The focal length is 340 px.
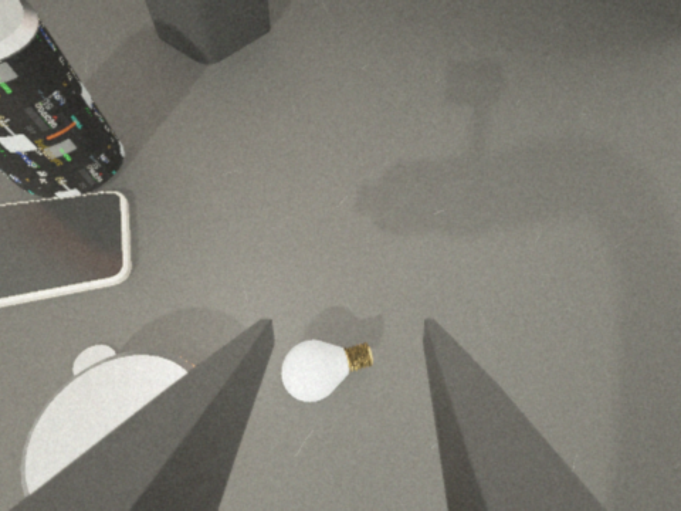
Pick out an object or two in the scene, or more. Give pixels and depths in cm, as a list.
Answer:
- phone [26, 251]: 25.5 cm
- can [17, 97]: 21.2 cm
- coin [92, 356]: 23.4 cm
- bulb [321, 368]: 20.6 cm

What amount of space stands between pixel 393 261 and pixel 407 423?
0.400 feet

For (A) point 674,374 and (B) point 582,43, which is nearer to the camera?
(A) point 674,374

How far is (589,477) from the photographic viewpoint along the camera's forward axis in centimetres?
21.9

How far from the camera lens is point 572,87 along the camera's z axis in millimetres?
419

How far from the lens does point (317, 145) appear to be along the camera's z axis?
1.086ft

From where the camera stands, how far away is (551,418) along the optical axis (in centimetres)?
23.5

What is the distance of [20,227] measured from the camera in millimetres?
262

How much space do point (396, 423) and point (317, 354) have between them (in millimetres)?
77

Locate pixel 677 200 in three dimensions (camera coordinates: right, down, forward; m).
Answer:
(0.389, -0.063, 0.346)

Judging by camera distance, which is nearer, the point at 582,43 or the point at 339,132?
the point at 339,132

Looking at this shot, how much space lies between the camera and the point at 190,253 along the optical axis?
0.272 metres

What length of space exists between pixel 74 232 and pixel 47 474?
0.503 ft

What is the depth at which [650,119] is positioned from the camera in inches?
16.03

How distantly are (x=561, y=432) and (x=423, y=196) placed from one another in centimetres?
21.9

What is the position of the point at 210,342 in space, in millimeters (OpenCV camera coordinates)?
(-85, 59, 244)

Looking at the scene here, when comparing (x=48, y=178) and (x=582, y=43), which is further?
(x=582, y=43)

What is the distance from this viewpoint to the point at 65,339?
0.240m
